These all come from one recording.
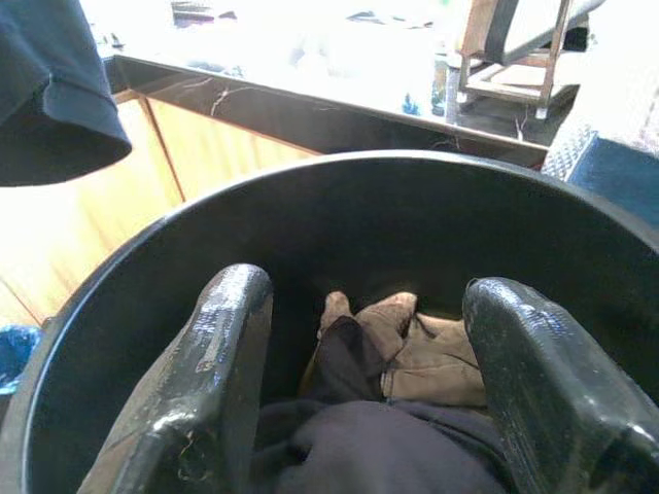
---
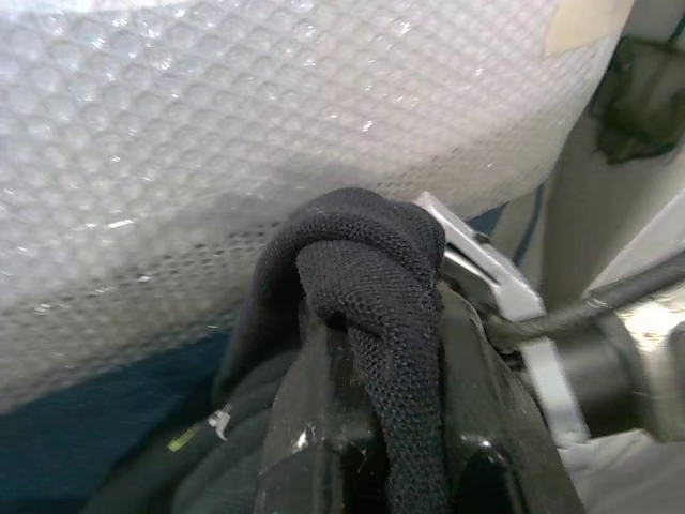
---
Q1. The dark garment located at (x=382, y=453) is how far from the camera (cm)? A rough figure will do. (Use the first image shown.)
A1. 16

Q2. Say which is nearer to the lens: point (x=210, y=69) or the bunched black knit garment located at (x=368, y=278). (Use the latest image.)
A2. bunched black knit garment located at (x=368, y=278)

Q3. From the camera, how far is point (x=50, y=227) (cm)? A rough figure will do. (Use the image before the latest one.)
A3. 115

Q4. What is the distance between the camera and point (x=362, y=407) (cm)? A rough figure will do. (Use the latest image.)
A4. 6

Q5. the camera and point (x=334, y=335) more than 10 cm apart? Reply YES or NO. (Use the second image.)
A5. NO

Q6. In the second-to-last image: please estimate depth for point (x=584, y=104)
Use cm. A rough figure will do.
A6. 34

